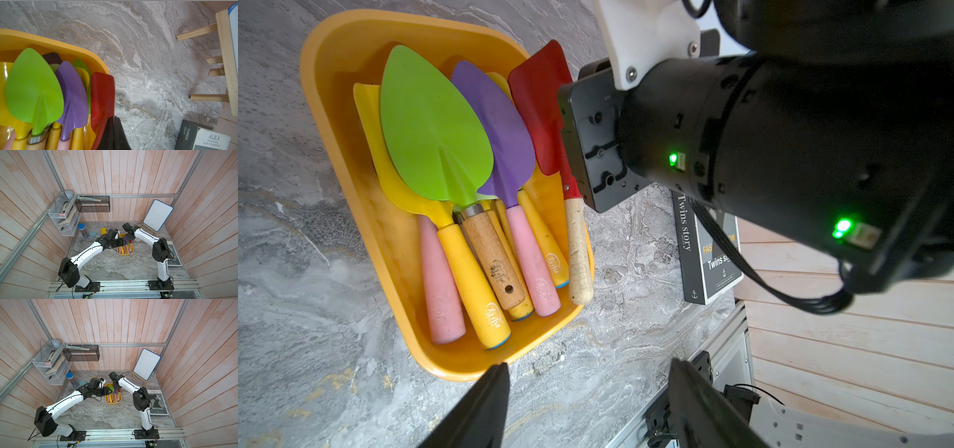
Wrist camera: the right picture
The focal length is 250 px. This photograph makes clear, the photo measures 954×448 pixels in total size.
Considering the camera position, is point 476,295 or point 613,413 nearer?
point 476,295

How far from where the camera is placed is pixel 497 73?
21.1cm

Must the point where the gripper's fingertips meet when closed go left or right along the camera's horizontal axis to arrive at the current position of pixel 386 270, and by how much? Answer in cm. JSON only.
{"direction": "left", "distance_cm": 12.5}

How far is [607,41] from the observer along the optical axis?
4.21 inches

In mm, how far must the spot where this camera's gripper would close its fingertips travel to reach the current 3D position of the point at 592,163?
85

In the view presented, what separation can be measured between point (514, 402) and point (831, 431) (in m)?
0.346

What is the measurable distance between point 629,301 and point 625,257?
0.063 meters

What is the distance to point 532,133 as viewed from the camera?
8.35 inches

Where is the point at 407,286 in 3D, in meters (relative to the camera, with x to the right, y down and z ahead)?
(-0.145, 0.042, 0.200)

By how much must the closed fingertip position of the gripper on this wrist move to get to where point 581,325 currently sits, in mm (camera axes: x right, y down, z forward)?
(-10, 66, 228)

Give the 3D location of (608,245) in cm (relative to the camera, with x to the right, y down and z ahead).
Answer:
(2.6, 2.1, 35.7)

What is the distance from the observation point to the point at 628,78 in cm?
11.3

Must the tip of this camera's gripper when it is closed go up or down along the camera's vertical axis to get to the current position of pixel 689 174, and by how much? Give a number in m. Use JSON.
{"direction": "up", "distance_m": 0.070}

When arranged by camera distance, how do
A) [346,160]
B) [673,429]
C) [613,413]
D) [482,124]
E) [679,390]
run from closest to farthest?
[679,390]
[346,160]
[482,124]
[613,413]
[673,429]

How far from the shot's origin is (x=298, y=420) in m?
0.172

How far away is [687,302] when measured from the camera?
477 mm

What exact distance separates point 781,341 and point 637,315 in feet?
1.514

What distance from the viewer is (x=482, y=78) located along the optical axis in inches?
7.34

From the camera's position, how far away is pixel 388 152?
0.541ft

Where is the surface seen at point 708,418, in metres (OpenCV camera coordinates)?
(0.032, 0.047, 0.066)

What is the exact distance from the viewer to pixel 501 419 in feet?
0.280

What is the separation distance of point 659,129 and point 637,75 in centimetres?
2.8

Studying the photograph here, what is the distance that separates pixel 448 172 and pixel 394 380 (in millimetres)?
165

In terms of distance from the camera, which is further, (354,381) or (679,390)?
(354,381)

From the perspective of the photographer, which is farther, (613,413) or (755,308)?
(755,308)

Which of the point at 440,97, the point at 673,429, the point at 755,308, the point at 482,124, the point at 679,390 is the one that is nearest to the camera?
the point at 679,390

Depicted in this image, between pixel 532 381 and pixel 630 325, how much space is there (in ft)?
0.529
